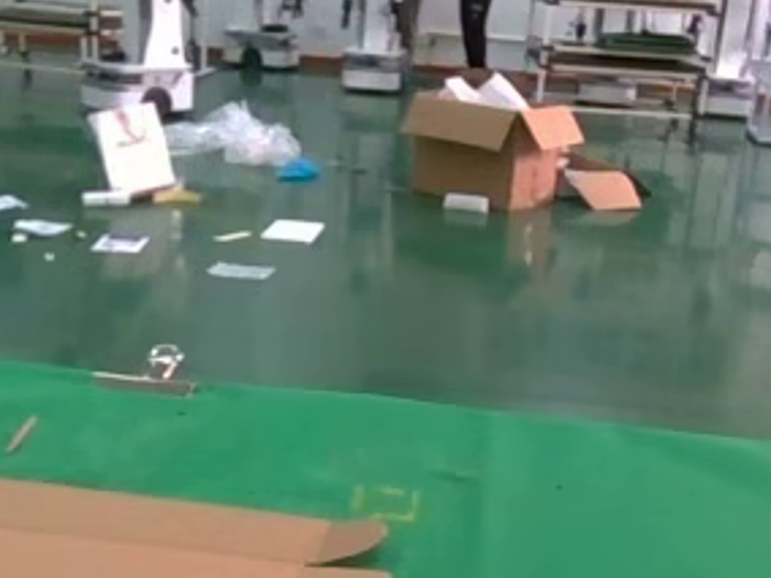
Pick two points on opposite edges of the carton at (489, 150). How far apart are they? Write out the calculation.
Physical size ≈ 33.5 cm
Edge pixels: (485, 195), (495, 106)
Apparent size = √((495 - 485)² + (195 - 106)²) = 90 px
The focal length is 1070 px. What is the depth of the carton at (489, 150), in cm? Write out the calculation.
Distance from the camera = focal length × physical size / apparent size = 1070 × 33.5 / 90 = 398.3 cm
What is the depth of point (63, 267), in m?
3.24
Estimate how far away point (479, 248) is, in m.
3.69
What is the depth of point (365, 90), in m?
5.76
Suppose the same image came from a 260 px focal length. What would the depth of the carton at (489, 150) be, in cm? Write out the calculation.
Distance from the camera = focal length × physical size / apparent size = 260 × 33.5 / 90 = 96.8 cm
